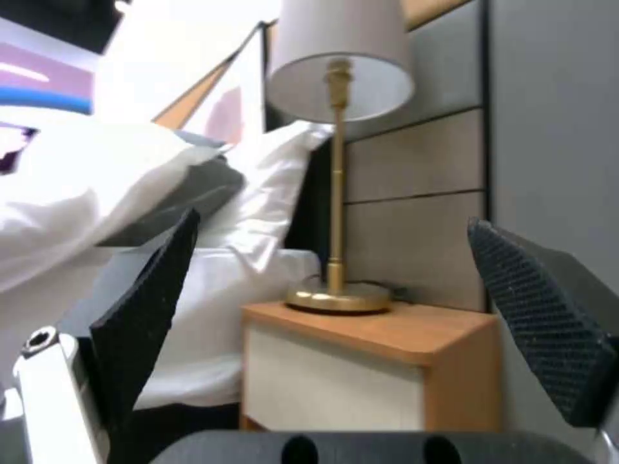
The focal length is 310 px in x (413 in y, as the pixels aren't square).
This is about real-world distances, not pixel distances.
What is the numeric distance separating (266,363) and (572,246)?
0.49m

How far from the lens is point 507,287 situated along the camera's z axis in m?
0.10

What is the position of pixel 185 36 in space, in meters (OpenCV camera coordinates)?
(-0.624, -0.732, 1.558)

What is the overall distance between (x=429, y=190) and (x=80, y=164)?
60.5 centimetres

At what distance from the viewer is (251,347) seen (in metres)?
0.55

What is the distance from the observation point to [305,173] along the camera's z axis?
82.6cm

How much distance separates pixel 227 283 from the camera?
574 mm

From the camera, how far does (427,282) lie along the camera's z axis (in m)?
0.63

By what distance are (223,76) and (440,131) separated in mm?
785

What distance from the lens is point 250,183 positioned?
2.319 ft

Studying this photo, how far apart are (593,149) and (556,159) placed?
0.142ft

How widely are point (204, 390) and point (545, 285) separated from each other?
53.9cm

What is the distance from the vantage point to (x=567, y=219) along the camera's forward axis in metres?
0.48

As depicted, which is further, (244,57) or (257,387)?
(244,57)

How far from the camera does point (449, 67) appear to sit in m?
0.61

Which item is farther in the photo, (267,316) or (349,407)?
(267,316)

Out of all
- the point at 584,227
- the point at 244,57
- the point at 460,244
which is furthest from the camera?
the point at 244,57

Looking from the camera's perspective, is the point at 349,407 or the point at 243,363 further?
the point at 243,363

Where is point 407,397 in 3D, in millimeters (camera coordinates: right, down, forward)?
(109, 141, 354)

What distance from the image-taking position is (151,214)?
0.56 m

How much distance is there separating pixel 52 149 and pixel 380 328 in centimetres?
58.8

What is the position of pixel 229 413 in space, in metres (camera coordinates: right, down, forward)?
(-0.154, 0.261, 0.599)

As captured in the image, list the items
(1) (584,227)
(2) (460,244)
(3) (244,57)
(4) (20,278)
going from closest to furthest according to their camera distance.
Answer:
(4) (20,278), (1) (584,227), (2) (460,244), (3) (244,57)
